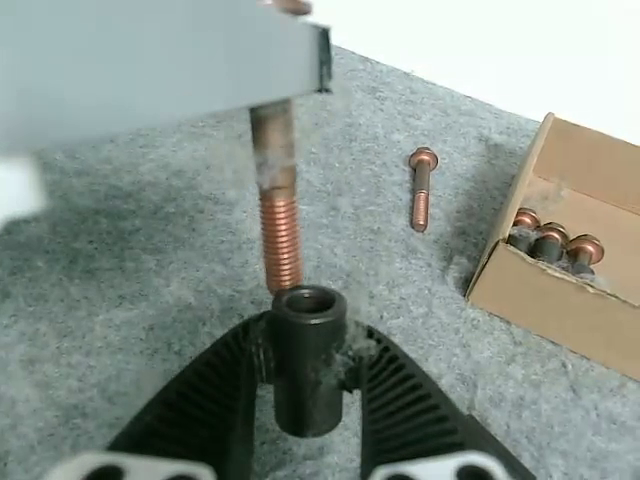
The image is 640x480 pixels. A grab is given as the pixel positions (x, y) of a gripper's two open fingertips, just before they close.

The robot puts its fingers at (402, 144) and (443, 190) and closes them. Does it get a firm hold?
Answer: No

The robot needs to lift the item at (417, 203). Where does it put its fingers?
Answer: [[396, 187], [442, 199]]

